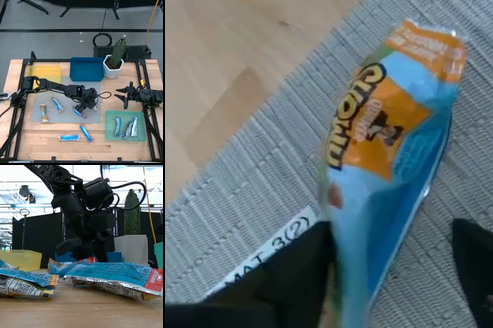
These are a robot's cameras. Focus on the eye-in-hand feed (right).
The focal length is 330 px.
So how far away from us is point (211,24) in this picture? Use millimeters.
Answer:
150 millimeters
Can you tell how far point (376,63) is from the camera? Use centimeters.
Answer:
9.3 centimeters
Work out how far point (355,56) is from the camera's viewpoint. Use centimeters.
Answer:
12.1 centimeters
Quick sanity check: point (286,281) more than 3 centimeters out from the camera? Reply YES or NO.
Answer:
YES
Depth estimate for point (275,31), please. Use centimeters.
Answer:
13.6 centimeters
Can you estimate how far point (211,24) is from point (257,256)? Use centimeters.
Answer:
10.3 centimeters
